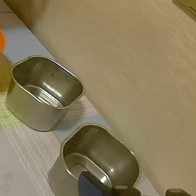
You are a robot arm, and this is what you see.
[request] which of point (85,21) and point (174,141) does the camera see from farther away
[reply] point (85,21)
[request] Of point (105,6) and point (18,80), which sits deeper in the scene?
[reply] point (105,6)
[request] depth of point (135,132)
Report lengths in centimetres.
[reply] 43.7
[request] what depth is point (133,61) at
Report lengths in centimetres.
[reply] 42.5
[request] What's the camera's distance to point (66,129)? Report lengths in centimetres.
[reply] 40.1
